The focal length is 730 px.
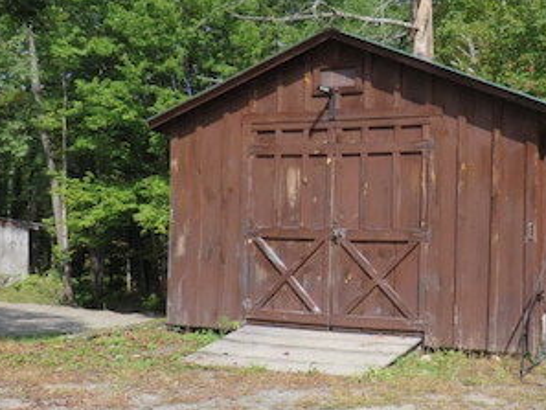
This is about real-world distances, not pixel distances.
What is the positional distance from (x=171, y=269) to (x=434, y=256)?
12.3 ft

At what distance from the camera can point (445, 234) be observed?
8169 mm

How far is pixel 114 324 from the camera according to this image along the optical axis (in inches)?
582

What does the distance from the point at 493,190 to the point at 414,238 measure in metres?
1.07

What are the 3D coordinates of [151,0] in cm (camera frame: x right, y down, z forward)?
(-294, -506, 1890)

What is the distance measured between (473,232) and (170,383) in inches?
142

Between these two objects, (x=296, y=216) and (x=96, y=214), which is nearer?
(x=296, y=216)

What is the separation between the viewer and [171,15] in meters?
18.8

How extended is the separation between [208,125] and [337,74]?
1.97 metres

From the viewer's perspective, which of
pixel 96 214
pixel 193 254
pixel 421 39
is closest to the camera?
pixel 193 254

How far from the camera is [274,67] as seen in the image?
9407 mm

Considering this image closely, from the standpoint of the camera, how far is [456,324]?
8.03 meters

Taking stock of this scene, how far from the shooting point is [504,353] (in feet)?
25.5

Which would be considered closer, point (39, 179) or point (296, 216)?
point (296, 216)

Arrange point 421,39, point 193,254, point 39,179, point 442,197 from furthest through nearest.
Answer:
point 39,179 > point 421,39 > point 193,254 > point 442,197

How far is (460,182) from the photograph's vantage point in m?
8.10

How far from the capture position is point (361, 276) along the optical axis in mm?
8695

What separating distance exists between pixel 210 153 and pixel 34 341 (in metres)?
3.41

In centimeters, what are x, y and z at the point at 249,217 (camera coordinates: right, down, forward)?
(-28, 17, 951)

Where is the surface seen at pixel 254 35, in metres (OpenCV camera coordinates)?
(-0.42, -4.34, 19.17)

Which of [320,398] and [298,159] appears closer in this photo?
[320,398]

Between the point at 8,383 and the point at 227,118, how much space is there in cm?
433

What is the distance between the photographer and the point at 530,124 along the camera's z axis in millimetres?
7684
